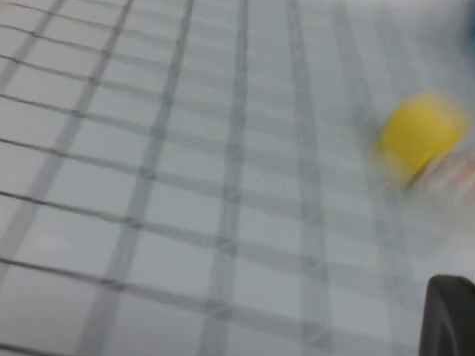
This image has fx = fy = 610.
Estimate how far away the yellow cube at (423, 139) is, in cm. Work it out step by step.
Physical size ≈ 4.5 cm
Edges: (395, 111), (442, 158)
Size in the image = sqrt((442 - 395)^2 + (158 - 111)^2) = 66 px
Distance = focal length * physical size / size in the image = 610 * 4.5 / 66 = 41.6 cm
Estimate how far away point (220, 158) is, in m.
0.356
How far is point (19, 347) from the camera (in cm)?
22.3
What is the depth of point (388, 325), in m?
0.289
